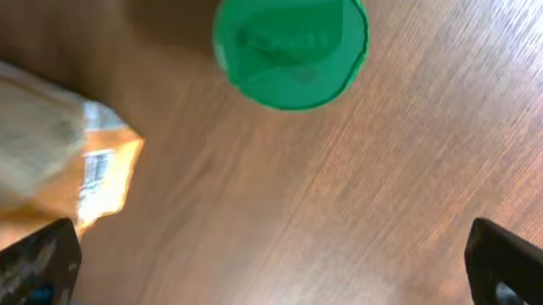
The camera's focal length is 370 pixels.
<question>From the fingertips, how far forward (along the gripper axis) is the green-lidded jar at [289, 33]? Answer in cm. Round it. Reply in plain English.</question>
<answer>The gripper's remaining advance to be level with the green-lidded jar at [289, 33] is 8 cm.</answer>
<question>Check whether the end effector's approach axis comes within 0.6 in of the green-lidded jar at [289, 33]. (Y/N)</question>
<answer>N</answer>
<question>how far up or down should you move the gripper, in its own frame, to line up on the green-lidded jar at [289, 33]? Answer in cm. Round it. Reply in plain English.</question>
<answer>The gripper's vertical error to the green-lidded jar at [289, 33], expressed in its own frame, is 3 cm up.</answer>
